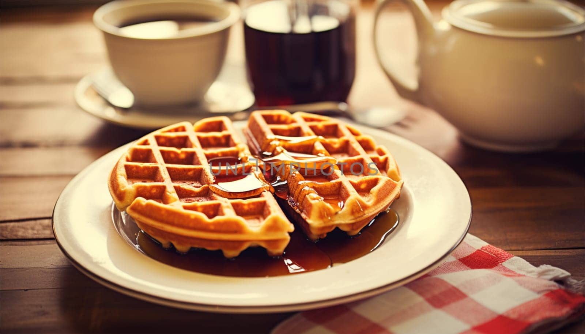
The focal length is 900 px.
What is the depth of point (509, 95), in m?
0.676
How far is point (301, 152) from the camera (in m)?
0.631
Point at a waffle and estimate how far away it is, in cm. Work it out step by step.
Position in the image: (197, 192)
Edge pixels: (122, 155), (291, 231)
Apparent span = √((291 - 122)² + (231 - 155)²) = 185 px
Real span ≈ 11.6 cm
Distance from the camera = focal length × real span / apparent span = 900 × 11.6 / 185 = 56.4 cm
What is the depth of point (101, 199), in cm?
58.4
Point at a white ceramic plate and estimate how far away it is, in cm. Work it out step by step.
Position in the image: (333, 286)
Edge pixels: (70, 257), (465, 230)
Apparent span = √((465 - 70)² + (257 - 230)²) = 396 px
Real span ≈ 22.6 cm
Distance from the camera = focal length × real span / apparent span = 900 × 22.6 / 396 = 51.4 cm
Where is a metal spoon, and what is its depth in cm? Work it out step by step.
Position in the image: (113, 90)
Edge pixels: (95, 75), (131, 106)
Apparent span = √((131 - 95)² + (106 - 75)²) = 48 px
Real span ≈ 4.2 cm
Distance from the camera = focal length × real span / apparent span = 900 × 4.2 / 48 = 78.8 cm
